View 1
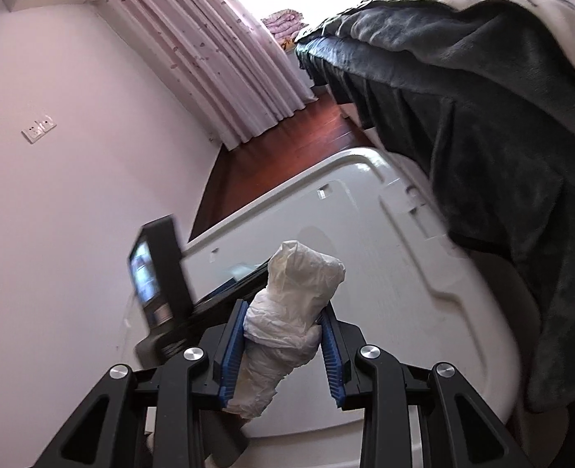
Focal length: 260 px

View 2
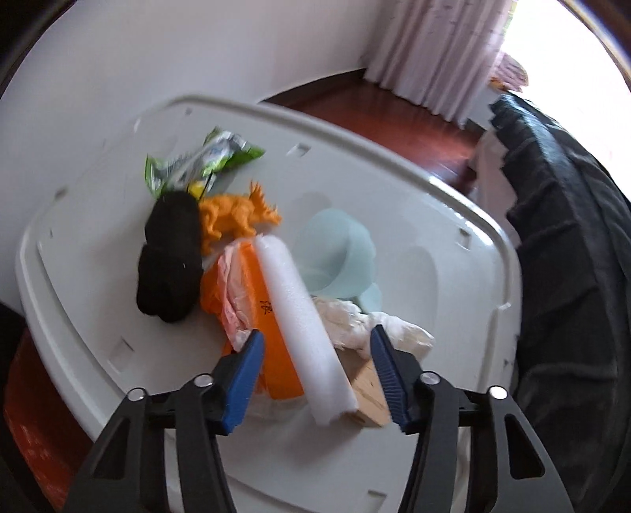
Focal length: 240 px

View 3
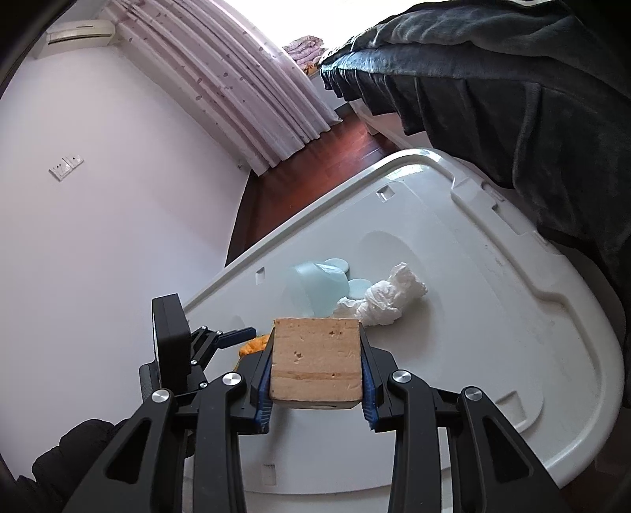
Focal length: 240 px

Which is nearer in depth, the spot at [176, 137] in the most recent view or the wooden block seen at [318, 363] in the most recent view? wooden block seen at [318, 363] in the most recent view
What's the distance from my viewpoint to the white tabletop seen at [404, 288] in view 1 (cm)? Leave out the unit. 22.3
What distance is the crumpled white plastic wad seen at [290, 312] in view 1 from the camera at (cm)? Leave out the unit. 9.5
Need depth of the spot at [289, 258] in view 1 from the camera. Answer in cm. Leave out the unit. 9.9
